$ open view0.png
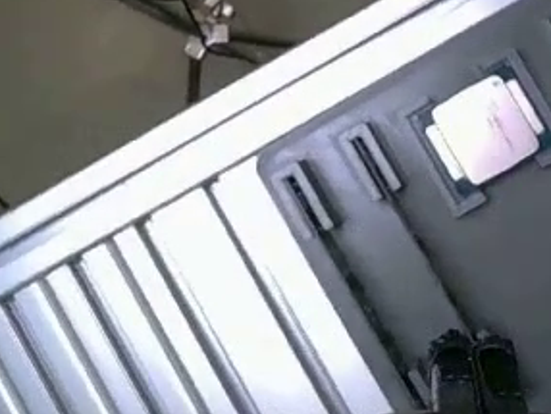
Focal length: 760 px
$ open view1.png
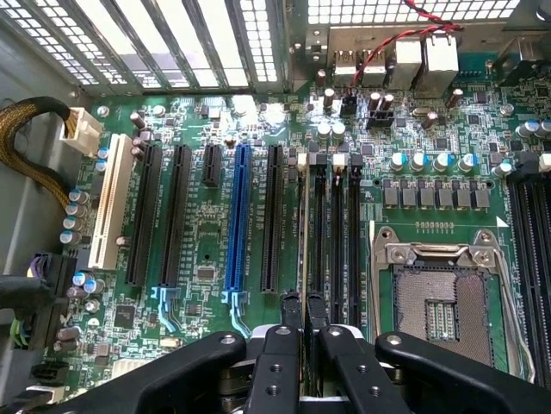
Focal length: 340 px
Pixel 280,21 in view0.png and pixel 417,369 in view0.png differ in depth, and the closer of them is pixel 417,369 in view0.png.
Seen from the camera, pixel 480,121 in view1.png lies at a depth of 20.9 centimeters.
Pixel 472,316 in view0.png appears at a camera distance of 35.7 centimeters.
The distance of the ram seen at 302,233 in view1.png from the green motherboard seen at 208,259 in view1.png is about 5.9 centimeters.
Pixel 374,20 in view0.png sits 36.6 centimeters from the camera.
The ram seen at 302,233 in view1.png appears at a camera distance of 20.1 centimeters.
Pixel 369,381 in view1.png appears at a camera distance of 8.1 centimeters.
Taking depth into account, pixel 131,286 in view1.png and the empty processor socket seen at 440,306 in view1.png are 17.5 centimeters apart.
